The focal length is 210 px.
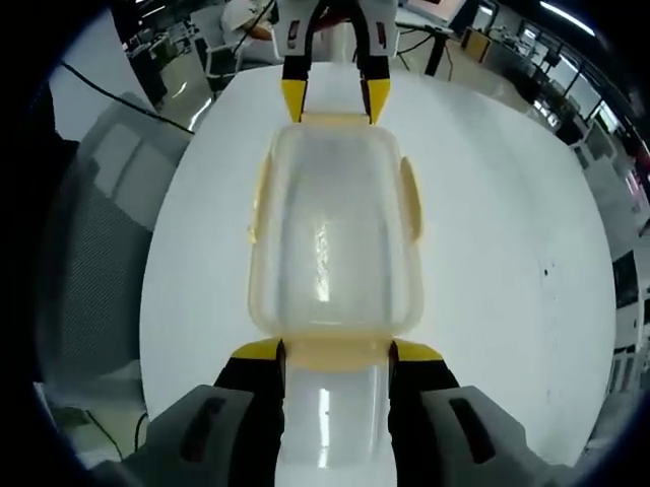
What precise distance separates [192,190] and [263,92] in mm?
241

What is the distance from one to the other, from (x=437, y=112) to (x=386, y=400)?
45.7 cm

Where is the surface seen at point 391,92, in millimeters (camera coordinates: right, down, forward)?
(113, -299, 329)

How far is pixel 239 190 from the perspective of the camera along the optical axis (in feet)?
0.80

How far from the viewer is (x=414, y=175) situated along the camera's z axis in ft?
0.84

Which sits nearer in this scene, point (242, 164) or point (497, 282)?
point (497, 282)

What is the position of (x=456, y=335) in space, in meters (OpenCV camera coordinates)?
(0.133, 0.096, 0.192)

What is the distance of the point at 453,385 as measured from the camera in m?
0.06

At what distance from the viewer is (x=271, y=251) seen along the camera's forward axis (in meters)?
0.19

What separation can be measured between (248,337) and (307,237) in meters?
0.12

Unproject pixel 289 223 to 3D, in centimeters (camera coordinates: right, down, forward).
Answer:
(-4.0, -2.2, 19.6)

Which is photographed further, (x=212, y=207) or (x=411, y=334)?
(x=212, y=207)

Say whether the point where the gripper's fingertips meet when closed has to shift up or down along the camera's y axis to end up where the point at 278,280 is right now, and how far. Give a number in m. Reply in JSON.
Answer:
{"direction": "up", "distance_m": 0.027}

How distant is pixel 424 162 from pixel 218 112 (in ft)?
1.22

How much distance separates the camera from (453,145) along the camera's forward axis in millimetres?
283

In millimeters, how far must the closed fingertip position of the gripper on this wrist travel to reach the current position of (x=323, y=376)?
88

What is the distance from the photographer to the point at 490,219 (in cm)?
24.0

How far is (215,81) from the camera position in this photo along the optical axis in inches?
53.30

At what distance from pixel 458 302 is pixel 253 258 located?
225mm

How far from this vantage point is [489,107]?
358mm

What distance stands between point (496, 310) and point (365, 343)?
0.660 ft

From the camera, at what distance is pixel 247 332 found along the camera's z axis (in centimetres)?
19.2

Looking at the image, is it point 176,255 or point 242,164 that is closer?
point 176,255

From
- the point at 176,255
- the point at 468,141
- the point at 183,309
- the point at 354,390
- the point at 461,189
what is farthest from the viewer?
the point at 468,141

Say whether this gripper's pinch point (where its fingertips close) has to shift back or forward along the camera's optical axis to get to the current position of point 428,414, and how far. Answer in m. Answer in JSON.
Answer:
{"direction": "back", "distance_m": 0.081}

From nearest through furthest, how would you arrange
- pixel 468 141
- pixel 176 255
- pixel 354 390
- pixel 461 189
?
1. pixel 354 390
2. pixel 176 255
3. pixel 461 189
4. pixel 468 141

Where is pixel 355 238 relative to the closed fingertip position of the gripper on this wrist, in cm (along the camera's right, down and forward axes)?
(0.9, -6.2, 6.3)
